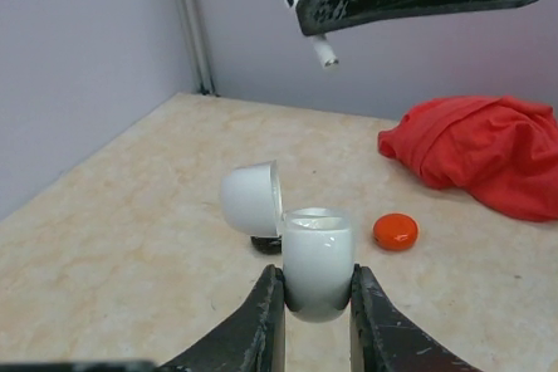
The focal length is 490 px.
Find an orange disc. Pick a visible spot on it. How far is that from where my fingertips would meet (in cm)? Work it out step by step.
Where the fingertips would meet: at (321, 280), depth ≈ 14.9 cm
Orange disc: at (393, 231), depth ≈ 52.8 cm
Ahead = object depth − fingertip depth = 52.8 − 14.9 = 37.9 cm
Right of the fingertips ≈ 8.0 cm
Down from the fingertips ≈ -0.3 cm
Straight-line distance = √(ahead² + right² + down²) = √(37.9² + 8.0² + (-0.3)²) = 38.7 cm
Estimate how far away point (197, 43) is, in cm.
88.9
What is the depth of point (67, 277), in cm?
53.5
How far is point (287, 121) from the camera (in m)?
0.78
